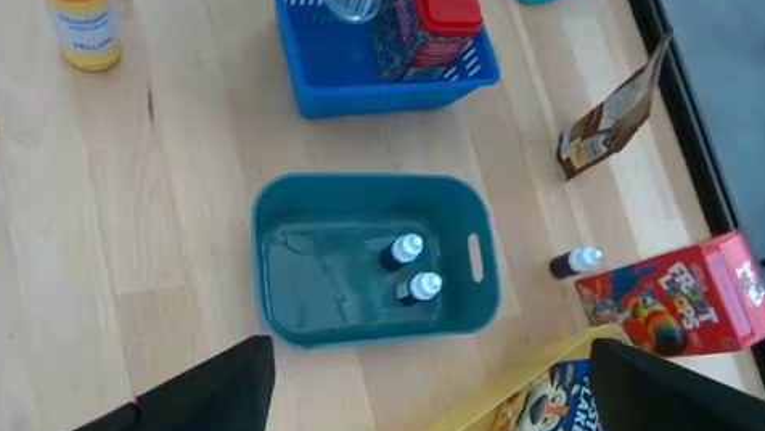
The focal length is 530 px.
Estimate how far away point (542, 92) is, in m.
0.473
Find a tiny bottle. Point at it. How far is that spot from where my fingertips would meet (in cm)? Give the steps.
Where the fingertips would meet: pixel (439, 361), depth ≈ 10.9 cm
Tiny bottle: pixel (576, 264), depth ≈ 40.6 cm
Ahead = object depth - fingertip depth = 40.6 - 10.9 = 29.7 cm
Right of the fingertips ≈ 13.5 cm
Down from the fingertips ≈ -2.4 cm
Total distance = √(ahead² + right² + down²) = √(29.7² + 13.5² + (-2.4)²) = 32.7 cm
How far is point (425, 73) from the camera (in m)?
0.386
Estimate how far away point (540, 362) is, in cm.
36.7
